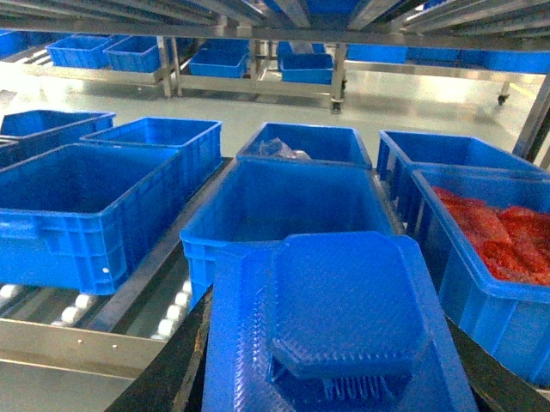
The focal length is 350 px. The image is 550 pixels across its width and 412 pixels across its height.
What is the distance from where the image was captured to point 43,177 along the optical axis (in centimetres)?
82.0

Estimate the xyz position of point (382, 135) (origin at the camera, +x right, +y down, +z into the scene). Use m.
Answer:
(0.343, -0.273, 1.191)

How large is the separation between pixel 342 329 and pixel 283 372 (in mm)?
12

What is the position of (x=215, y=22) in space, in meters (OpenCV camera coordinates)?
(-0.204, -0.586, 1.054)

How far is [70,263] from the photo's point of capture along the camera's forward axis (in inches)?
22.67

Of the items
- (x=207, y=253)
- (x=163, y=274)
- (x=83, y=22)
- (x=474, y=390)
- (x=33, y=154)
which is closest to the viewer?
(x=474, y=390)

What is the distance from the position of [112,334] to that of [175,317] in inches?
3.96

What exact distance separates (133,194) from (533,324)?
649 mm

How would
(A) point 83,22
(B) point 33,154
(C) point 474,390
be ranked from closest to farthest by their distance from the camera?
(C) point 474,390 < (A) point 83,22 < (B) point 33,154

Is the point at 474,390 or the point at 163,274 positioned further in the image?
the point at 163,274

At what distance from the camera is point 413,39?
1018 mm

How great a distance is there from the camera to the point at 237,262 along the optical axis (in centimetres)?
7.1

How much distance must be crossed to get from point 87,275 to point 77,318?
71mm

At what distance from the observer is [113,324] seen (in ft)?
1.73

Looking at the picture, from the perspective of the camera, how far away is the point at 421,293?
0.219 feet

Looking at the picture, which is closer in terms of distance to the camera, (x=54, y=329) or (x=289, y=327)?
(x=289, y=327)

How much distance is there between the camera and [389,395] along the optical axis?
0.06m

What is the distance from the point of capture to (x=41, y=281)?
1.986ft

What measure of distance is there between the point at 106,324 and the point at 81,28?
708mm

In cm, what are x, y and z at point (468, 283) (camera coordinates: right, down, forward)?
(25.5, 9.5, 47.4)

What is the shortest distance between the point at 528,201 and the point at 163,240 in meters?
0.85

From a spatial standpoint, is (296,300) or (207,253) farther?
(207,253)

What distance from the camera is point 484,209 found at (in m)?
0.78
